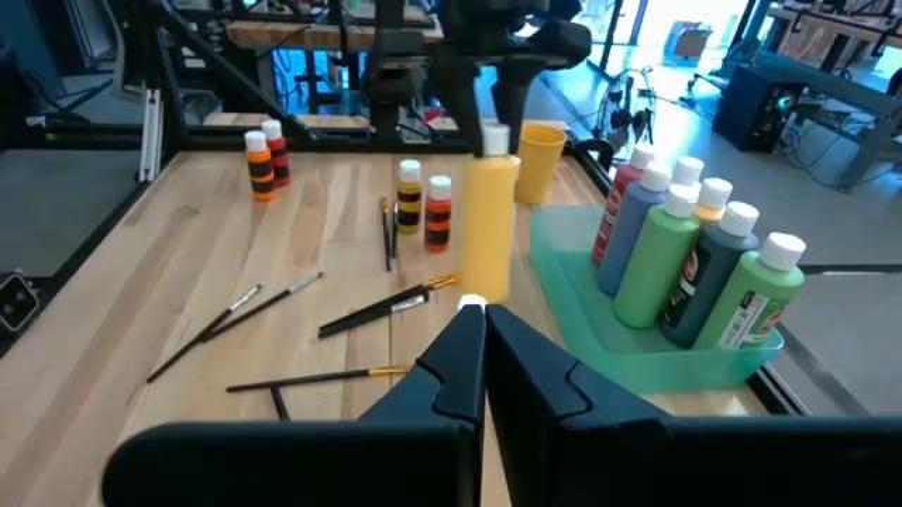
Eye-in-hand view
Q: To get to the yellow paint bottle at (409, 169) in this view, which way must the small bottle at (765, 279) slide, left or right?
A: left
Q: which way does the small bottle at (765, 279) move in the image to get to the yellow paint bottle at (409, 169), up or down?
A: up
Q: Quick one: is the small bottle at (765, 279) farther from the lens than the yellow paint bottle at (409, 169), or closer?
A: closer
